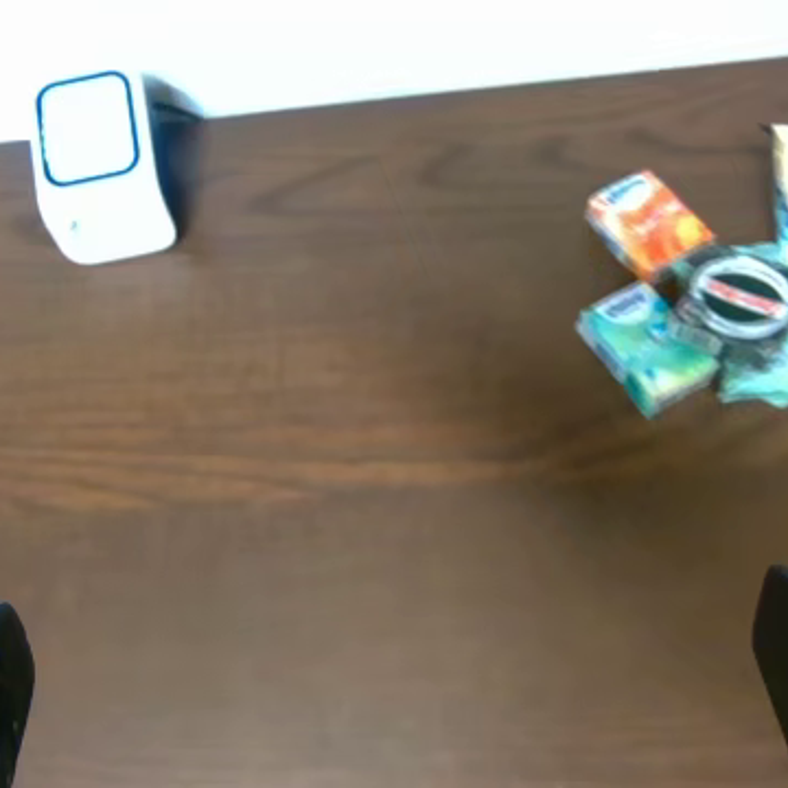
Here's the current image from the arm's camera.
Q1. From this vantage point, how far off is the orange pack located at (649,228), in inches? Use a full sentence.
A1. The camera sees the orange pack located at (649,228) at a depth of 19 in.

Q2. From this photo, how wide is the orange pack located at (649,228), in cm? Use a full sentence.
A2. The true width of the orange pack located at (649,228) is 6 cm.

